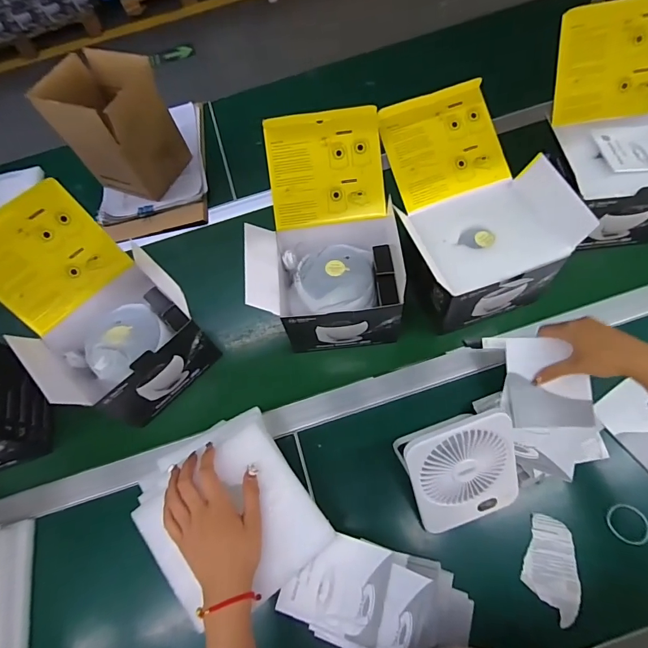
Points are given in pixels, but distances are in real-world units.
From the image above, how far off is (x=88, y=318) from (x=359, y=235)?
42.2 cm

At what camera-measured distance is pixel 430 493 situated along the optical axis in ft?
1.613

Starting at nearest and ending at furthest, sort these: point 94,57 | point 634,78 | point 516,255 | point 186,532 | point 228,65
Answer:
point 186,532, point 516,255, point 634,78, point 94,57, point 228,65

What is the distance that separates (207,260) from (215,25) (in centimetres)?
215.0

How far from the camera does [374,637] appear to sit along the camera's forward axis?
17.79 inches

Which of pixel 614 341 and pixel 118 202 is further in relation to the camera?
pixel 118 202

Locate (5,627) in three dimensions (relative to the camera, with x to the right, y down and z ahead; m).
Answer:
(-0.398, 0.380, 0.507)

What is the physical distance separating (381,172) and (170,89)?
88.06 inches

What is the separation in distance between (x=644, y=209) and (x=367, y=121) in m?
0.434

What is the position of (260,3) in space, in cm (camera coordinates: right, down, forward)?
(-36.4, -183.7, 232.1)

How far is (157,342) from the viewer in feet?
1.889

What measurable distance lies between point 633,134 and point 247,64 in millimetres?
2448

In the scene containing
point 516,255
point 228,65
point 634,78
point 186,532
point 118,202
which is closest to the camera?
point 186,532

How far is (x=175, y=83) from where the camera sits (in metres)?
2.292

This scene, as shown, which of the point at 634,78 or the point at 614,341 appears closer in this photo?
the point at 614,341

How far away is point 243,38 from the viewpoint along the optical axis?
238.6 centimetres

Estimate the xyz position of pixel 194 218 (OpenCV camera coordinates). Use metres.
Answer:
(-0.257, -0.209, 0.803)

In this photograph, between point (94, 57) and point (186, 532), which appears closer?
point (186, 532)

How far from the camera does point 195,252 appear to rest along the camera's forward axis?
799 mm

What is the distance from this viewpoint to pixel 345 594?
472 millimetres

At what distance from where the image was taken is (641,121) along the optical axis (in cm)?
61.8

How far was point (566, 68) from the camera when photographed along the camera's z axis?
0.607 m

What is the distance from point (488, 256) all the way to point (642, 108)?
35.7 cm
